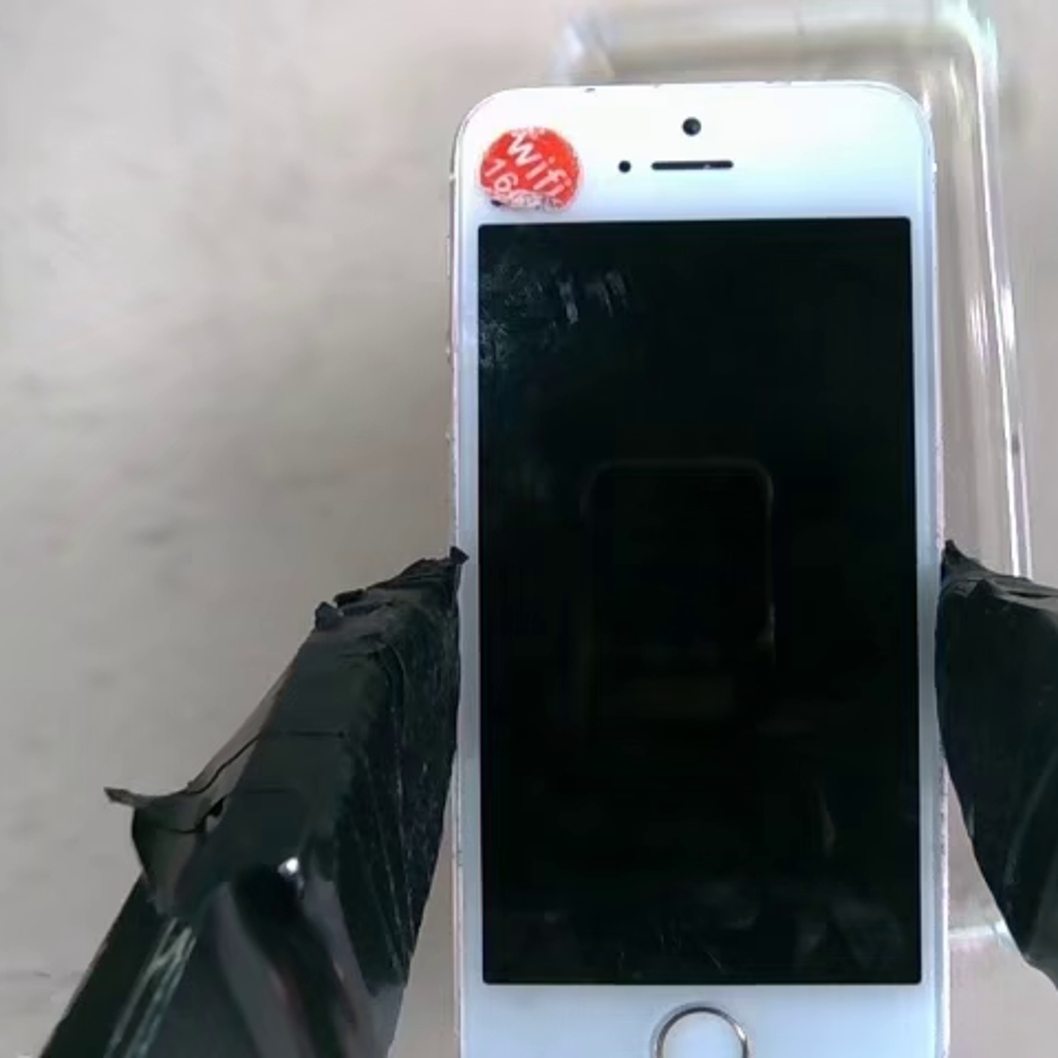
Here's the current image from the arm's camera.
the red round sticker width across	0.011 m
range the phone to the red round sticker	0.051 m
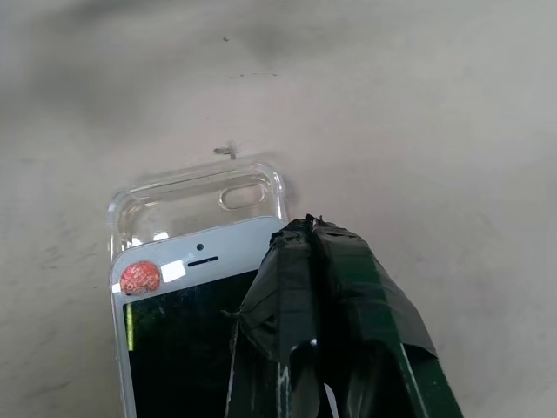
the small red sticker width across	0.012 m
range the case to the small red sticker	0.036 m
